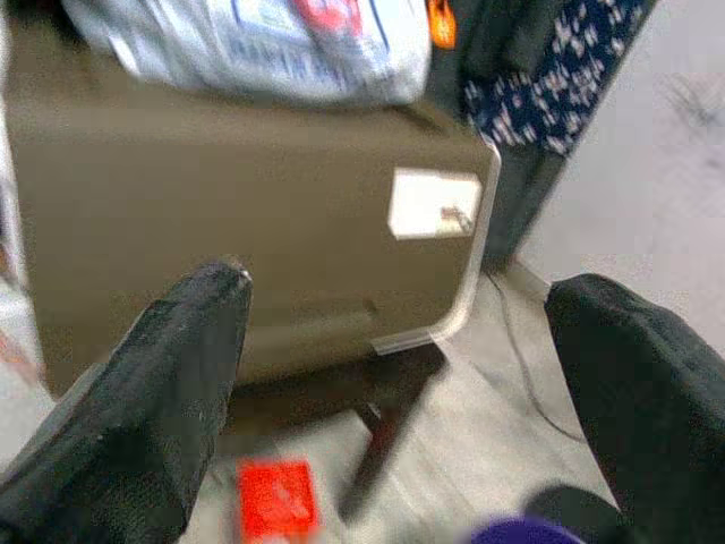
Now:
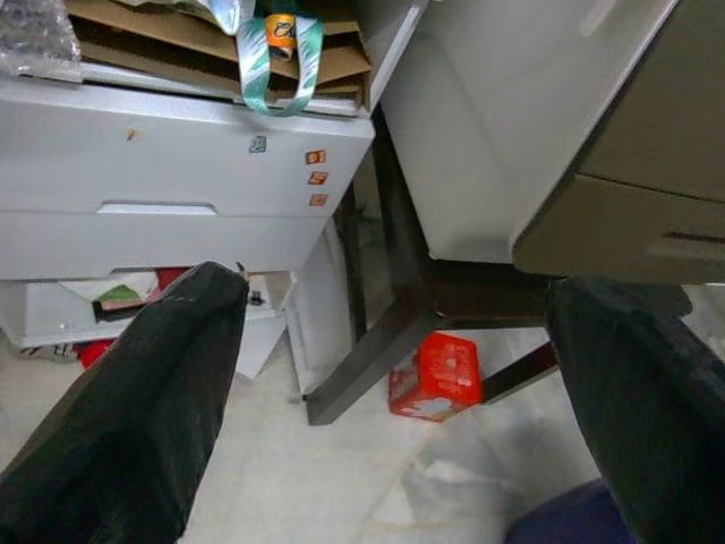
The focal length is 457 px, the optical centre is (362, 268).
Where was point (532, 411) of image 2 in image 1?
[409, 512]
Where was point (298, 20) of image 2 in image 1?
out of view
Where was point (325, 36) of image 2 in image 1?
out of view
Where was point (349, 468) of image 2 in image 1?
out of view
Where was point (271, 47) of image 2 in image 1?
out of view
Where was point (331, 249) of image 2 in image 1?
hidden
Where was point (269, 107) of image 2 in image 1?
out of view
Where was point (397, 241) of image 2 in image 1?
hidden
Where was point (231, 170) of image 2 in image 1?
out of view
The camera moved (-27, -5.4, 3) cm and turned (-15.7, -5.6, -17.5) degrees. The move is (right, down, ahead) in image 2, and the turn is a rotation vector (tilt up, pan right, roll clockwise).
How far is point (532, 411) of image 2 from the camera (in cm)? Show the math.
Same point in image 1: (409, 512)
Lens distortion: small
Without the rotation = (409, 512) rotated by (15.7, 5.6, 17.5) degrees = (396, 380)
Disparity in x = 396 − 532 = -136 px
Pixels from centre = 396 − 362 = 34 px
Depth = (focal length × move right − pixels from centre × move ahead) / disparity = (457 × (-27) − 34 × 3) / (-136) = (-12339 − 102) / (-136) = -12441 / (-136) = 91.5 cm
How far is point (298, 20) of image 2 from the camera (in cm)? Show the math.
Same point in image 1: out of view, so can't triangulate
Depth ≈ 35.4 cm
